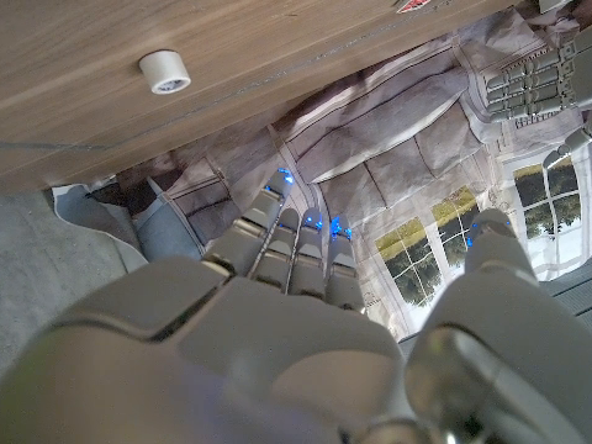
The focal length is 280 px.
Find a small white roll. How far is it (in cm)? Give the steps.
Location: (163, 67)
Opposite edges: (147, 81), (183, 63)
Size in the image = sqrt((183 - 147)**2 + (81 - 63)**2) = 40 px
Real size ~ 4.0 cm
Distance from the camera = focal length * real size / size in the image = 280 * 4.0 / 40 = 28.0 cm
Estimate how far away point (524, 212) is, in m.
0.912
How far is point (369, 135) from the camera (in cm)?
82.3
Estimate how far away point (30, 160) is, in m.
0.411
